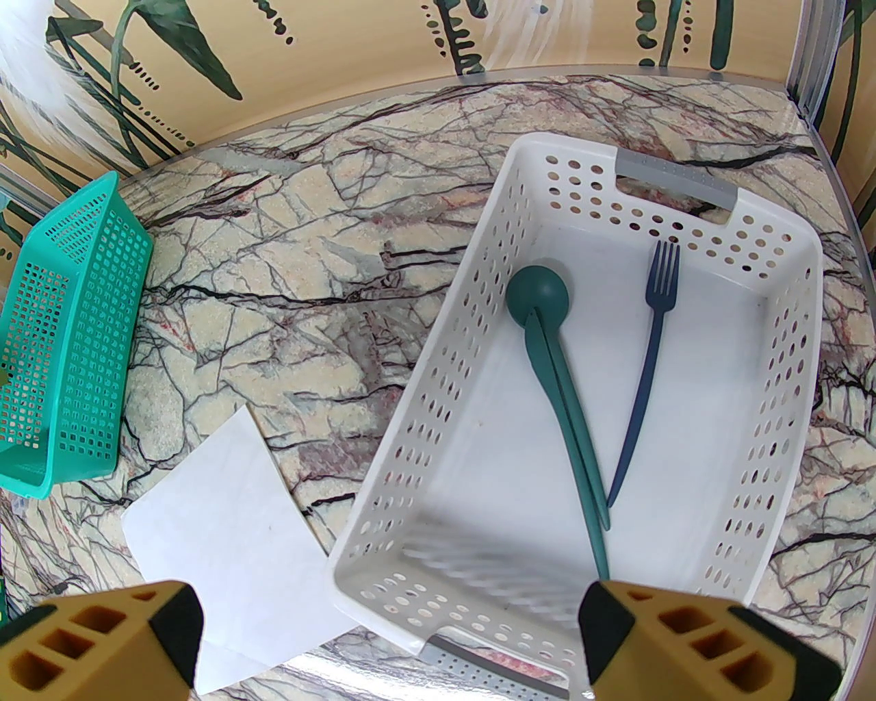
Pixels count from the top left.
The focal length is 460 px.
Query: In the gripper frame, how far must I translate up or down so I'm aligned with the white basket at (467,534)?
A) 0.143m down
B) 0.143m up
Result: A) 0.143m down
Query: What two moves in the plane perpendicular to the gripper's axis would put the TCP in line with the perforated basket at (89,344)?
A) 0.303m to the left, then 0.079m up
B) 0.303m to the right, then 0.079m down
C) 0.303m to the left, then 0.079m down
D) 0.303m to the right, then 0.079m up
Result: C) 0.303m to the left, then 0.079m down
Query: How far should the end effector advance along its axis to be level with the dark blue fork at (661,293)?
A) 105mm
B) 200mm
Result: B) 200mm
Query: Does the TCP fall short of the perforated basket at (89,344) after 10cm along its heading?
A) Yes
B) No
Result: A) Yes
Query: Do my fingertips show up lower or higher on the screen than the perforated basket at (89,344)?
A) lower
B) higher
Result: A) lower
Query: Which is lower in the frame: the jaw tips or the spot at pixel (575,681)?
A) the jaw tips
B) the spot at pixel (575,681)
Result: B) the spot at pixel (575,681)
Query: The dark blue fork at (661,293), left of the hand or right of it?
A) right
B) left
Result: A) right
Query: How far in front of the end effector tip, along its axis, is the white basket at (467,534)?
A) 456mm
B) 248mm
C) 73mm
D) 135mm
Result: D) 135mm
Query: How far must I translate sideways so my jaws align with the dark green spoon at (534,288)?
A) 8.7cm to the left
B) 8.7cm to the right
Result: B) 8.7cm to the right
